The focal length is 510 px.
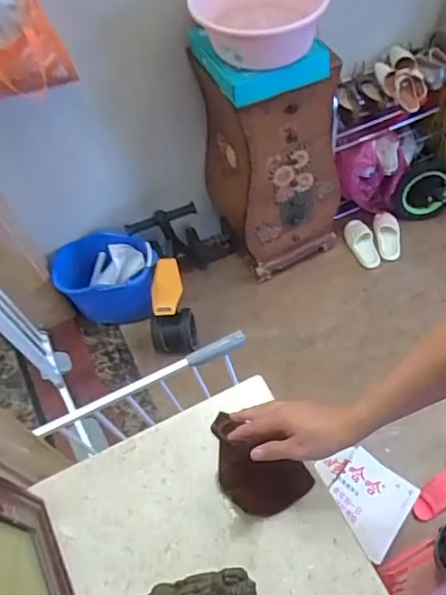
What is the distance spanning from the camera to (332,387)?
73.71 inches

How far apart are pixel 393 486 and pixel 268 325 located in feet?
2.749

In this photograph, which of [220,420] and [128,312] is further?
[128,312]

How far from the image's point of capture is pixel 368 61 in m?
1.796

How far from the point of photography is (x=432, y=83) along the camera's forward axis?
181.7 centimetres

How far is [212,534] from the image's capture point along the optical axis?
63.1 cm

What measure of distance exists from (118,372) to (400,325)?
111.2 cm

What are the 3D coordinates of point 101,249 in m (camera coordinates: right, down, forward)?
(-0.434, -0.164, 2.009)

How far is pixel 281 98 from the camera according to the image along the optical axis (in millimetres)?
1513

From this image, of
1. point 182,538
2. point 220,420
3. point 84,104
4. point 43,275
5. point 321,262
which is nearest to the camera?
point 182,538

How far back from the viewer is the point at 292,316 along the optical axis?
205.1cm

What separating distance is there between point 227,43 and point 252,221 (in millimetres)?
625

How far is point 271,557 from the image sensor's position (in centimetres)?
59.9

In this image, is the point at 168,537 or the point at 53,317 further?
the point at 53,317

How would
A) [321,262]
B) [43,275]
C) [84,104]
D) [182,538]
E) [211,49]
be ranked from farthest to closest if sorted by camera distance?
[321,262], [43,275], [84,104], [211,49], [182,538]

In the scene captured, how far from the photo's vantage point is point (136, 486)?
26.89 inches

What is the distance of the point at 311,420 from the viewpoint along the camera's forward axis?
0.548 metres

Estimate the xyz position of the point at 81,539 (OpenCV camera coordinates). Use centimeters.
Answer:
(-17.7, 31.2, 65.1)

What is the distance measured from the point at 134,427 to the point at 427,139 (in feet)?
5.240

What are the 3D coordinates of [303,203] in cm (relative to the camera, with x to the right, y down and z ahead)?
(31.0, -33.8, 189.8)

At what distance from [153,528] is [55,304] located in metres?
1.444

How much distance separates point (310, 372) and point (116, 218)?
3.241 ft
